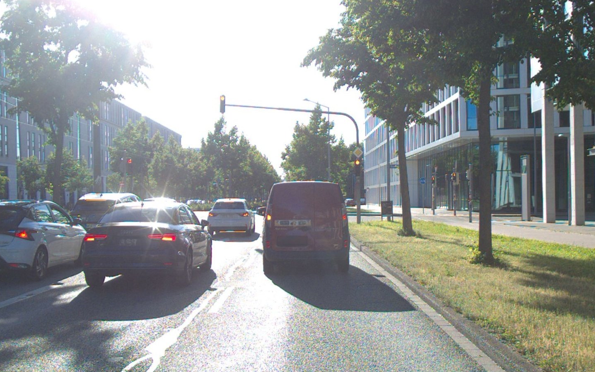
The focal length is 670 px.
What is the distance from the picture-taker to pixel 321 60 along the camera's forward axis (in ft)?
73.6

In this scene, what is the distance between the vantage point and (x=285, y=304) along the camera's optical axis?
9.56 m

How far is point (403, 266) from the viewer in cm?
1347

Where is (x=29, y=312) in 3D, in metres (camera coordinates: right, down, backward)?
(-3.68, 1.65, -9.24)

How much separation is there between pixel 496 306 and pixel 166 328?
13.2ft

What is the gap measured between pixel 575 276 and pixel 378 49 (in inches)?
271

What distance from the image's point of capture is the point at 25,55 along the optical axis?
22329mm

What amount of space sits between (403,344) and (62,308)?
5.27 m

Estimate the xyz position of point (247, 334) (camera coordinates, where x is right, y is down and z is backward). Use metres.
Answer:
(-0.57, 1.60, -7.52)

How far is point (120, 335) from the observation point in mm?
7704

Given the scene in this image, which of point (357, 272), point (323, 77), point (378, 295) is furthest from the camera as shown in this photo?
point (323, 77)

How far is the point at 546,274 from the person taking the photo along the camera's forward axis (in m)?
11.8

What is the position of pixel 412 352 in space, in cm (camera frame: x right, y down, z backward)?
(114, 157, -653)

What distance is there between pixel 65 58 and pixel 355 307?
18.1 meters

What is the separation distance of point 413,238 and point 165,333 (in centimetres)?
1529

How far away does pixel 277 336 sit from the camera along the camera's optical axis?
7252mm

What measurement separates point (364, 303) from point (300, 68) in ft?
45.3

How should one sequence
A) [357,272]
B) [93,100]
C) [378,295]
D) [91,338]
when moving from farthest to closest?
[93,100] → [357,272] → [378,295] → [91,338]

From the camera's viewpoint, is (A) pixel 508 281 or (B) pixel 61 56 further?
(B) pixel 61 56

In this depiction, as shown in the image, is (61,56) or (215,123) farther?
(215,123)

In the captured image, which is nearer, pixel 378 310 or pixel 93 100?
pixel 378 310

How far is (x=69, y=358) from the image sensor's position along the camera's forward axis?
6503mm

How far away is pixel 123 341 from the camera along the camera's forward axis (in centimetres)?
725
